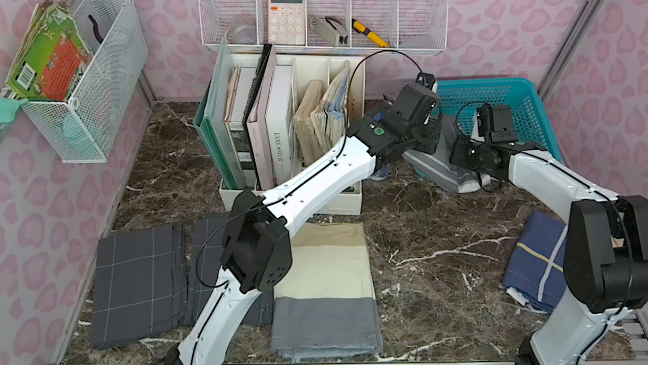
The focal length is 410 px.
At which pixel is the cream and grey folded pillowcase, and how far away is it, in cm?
(330, 311), 83.0 cm
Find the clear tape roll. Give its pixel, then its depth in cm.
(245, 35), 100.0 cm
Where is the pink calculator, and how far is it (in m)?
(287, 24), 0.966 m
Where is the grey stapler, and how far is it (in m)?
(328, 26), 1.009 m
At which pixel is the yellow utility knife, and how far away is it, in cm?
(373, 36), 99.6 cm
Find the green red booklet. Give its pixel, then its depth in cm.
(53, 54), 74.8 cm
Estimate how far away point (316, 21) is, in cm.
100.5
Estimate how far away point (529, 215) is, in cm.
97.8
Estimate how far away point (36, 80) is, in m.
0.708
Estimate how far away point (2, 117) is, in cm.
63.4
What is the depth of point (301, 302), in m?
0.844
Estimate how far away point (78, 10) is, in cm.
86.5
